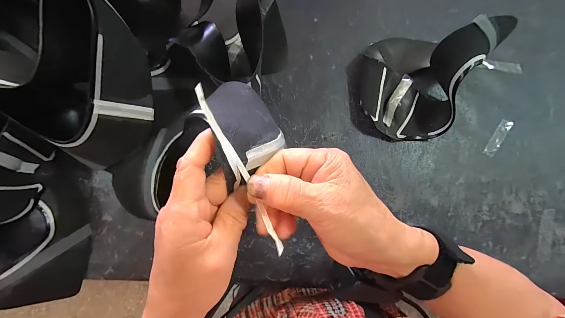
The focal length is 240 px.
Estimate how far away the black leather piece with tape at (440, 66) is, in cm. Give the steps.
Endpoints: (360, 68), (513, 29)
True size ≈ 20.9 cm
Size in pixels = √((513 − 360)² + (68 − 29)²) = 158 px
Depth = focal length × true size / size in pixels = 240 × 20.9 / 158 = 31.7 cm
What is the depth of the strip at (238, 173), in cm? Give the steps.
Endpoints: (197, 85), (280, 256)
True size ≈ 12.8 cm
Size in pixels = √((280 − 197)² + (256 − 85)²) = 190 px
Depth = focal length × true size / size in pixels = 240 × 12.8 / 190 = 16.2 cm
